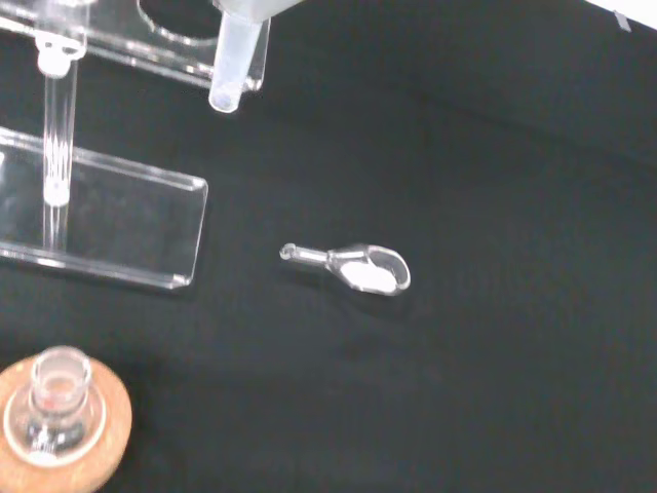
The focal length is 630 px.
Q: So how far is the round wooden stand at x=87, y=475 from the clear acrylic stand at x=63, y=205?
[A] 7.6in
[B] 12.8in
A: [A]
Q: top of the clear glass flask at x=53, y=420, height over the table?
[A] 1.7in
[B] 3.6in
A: [B]
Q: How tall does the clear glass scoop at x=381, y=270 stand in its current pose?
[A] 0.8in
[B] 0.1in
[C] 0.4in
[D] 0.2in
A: [A]
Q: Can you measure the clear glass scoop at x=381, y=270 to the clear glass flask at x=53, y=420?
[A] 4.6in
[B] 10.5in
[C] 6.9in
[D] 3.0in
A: [B]
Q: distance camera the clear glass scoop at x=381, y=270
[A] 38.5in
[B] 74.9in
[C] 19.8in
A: [C]
